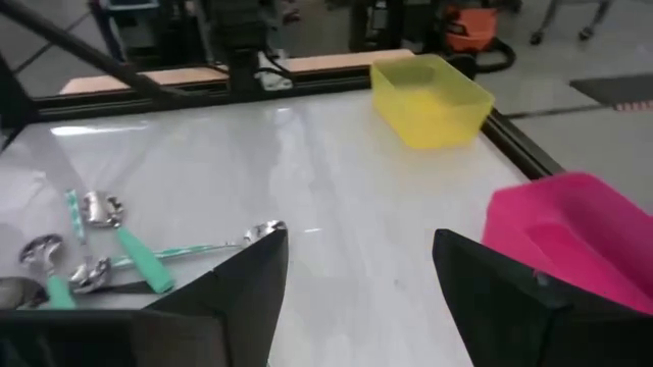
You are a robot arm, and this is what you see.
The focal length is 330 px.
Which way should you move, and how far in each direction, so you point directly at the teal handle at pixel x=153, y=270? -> left by 6.8 inches, then down by 4.9 inches
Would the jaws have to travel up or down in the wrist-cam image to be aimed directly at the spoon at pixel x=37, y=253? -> down
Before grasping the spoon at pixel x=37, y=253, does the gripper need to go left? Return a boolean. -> true
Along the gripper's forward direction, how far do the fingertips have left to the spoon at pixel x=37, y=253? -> 7.5 inches
